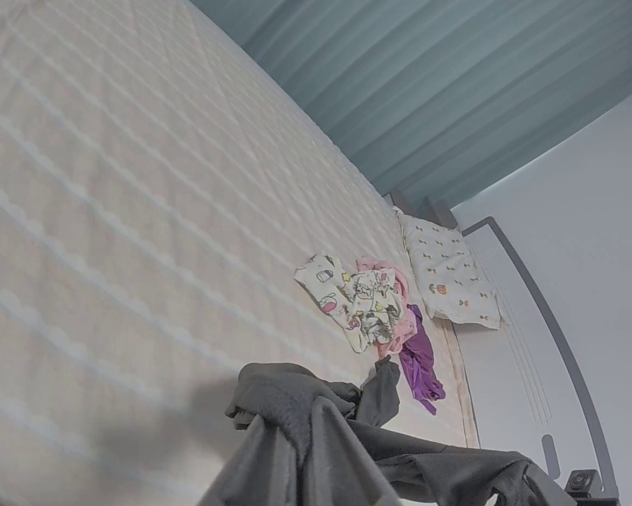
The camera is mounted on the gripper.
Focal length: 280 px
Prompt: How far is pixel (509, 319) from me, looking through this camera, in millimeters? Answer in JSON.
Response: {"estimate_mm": 1071}

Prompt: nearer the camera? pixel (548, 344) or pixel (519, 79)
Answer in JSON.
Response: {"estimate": "pixel (548, 344)"}

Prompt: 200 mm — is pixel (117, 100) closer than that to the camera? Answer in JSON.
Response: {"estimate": false}

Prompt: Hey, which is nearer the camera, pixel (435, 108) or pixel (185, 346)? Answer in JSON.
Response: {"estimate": "pixel (185, 346)"}

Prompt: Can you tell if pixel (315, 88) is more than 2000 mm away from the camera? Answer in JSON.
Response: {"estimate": false}

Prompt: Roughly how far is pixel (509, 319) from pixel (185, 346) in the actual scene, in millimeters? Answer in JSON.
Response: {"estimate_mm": 1277}

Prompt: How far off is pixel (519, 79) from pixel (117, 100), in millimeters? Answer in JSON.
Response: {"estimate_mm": 1914}

